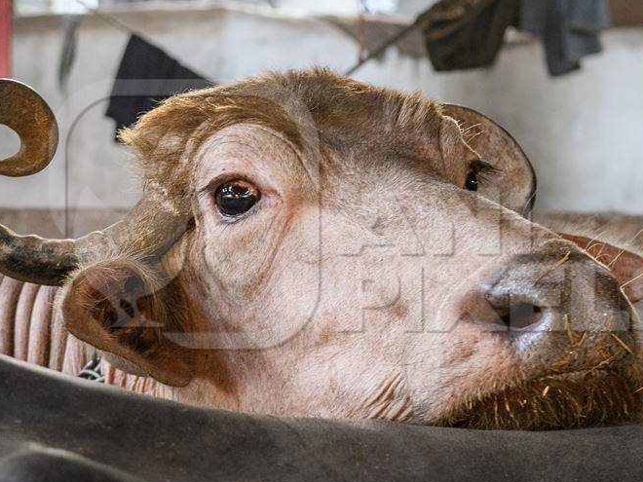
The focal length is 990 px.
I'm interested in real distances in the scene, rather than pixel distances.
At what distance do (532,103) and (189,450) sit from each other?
23.7 ft

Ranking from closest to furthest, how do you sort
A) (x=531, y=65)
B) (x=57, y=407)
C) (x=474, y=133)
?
(x=57, y=407) < (x=474, y=133) < (x=531, y=65)

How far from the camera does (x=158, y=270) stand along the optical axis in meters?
2.21

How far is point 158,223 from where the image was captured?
2249 millimetres

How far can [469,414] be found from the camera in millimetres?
1801

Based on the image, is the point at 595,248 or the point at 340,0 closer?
the point at 595,248

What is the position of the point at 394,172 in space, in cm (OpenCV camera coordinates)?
(16, -15, 212)

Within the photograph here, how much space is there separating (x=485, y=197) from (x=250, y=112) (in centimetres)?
59

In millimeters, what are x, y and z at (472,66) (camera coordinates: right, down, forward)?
(930, -1071, 6047)

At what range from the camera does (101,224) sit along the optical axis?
17.6ft

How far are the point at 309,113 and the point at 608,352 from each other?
2.83ft

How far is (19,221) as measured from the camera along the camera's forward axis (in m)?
5.40

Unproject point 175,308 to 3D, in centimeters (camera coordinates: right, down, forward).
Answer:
(-32, 15, 223)

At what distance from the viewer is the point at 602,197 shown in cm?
818

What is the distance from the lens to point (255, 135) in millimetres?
2182

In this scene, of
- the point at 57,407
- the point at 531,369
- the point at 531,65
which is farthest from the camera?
the point at 531,65

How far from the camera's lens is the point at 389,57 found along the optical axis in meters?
7.20

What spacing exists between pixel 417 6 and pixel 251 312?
19.8 metres

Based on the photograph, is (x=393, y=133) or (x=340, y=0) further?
(x=340, y=0)

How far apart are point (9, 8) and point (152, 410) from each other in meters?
4.79

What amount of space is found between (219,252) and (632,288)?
0.99 m

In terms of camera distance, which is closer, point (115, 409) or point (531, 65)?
point (115, 409)

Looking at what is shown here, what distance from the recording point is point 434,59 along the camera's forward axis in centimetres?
592
